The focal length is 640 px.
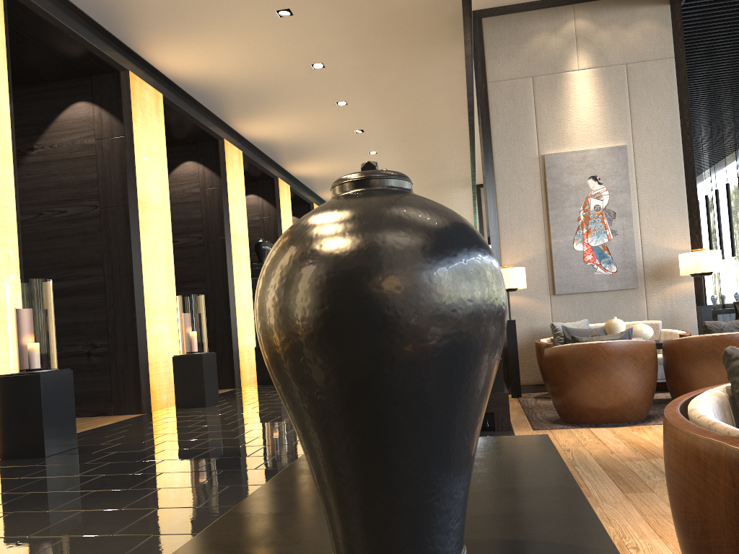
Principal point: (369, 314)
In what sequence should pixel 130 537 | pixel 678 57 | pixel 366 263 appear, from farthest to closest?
pixel 678 57
pixel 130 537
pixel 366 263

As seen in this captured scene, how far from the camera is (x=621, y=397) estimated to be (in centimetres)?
447

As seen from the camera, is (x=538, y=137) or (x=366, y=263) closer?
(x=366, y=263)

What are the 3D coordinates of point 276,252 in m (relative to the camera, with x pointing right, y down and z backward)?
(-0.11, -0.07, -0.73)

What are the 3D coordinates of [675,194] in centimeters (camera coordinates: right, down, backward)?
(317, -124, -660)

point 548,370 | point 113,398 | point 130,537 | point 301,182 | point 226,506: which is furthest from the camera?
point 301,182

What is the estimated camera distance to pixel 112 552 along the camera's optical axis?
250 centimetres

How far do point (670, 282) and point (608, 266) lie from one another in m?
0.64

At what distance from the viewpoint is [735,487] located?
1161 mm

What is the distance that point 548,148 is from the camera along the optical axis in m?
6.82

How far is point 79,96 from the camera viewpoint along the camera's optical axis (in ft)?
25.5

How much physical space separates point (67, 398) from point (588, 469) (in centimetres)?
409

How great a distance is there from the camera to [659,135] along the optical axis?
6.63m

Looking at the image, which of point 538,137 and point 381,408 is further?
point 538,137

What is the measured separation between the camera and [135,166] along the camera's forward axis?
7768 mm

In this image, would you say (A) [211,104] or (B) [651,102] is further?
(A) [211,104]

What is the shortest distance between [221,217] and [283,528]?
1009 centimetres

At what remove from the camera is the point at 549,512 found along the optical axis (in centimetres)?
92

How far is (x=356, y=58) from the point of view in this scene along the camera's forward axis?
843 cm

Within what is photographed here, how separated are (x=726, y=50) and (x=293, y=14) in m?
5.37

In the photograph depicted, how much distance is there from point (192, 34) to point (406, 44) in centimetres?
264

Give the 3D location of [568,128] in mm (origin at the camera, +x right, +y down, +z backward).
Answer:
(2114, -1979, -6792)

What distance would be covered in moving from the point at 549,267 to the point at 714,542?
5810 mm
